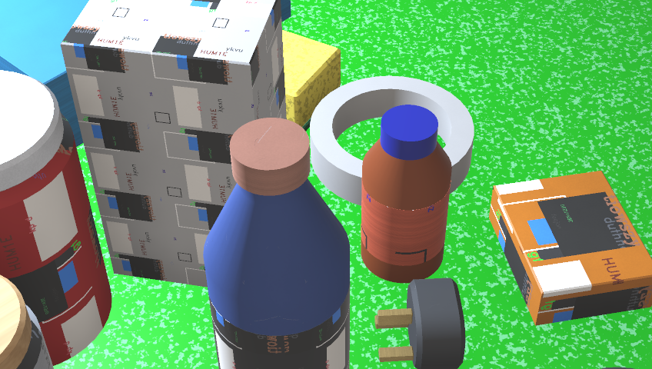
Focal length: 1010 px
**Question:** Say the depth of the surface at <333, 247>.
1. 40.6 cm 2. 24.5 cm 3. 67.1 cm
**Answer:** 1. 40.6 cm

**Question:** Please tell me whether the surface at <352, 235> or the box at pixel <169, 118> is farther from the camera.
1. the box at pixel <169, 118> 2. the surface at <352, 235>
**Answer:** 2. the surface at <352, 235>

**Question:** Find the depth of the bottle at pixel <277, 259>.
1. 39.2 cm 2. 26.1 cm
**Answer:** 1. 39.2 cm

**Question:** Tell me: the surface at <370, 58> or the surface at <374, 154>, which is nearer the camera?
1. the surface at <370, 58> 2. the surface at <374, 154>
**Answer:** 2. the surface at <374, 154>

